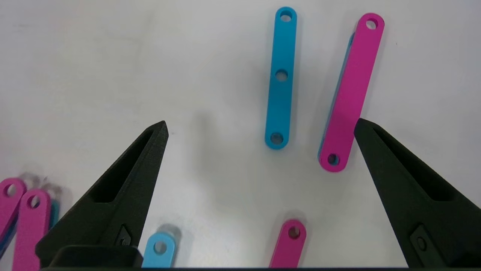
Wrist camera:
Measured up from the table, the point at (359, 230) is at 0 centimeters.
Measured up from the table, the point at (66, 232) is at 12 centimeters.
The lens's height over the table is 19 centimeters.
